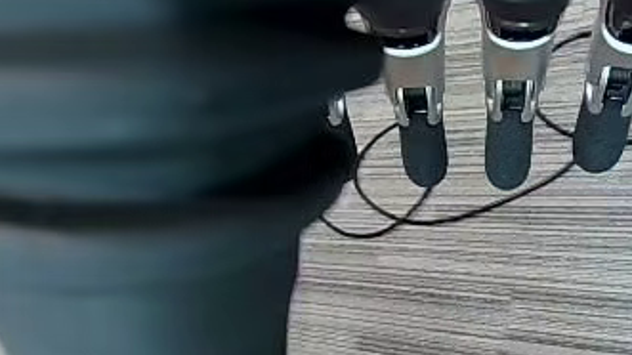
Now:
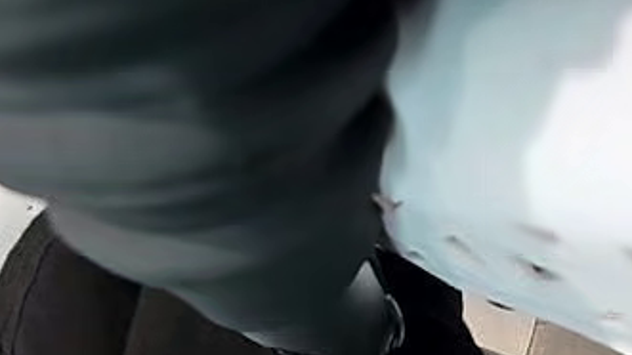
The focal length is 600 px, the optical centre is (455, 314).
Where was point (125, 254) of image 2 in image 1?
moved
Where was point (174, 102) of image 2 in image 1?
moved
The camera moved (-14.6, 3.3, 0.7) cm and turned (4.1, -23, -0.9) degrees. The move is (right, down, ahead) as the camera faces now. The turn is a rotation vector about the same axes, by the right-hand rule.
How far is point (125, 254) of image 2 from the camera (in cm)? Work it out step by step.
Same point in image 1: it moved, so can't triangulate
Depth by eye ≈ 6.5 cm
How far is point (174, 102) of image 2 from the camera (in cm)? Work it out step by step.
Same point in image 1: it moved, so can't triangulate
Depth by eye ≈ 5.2 cm
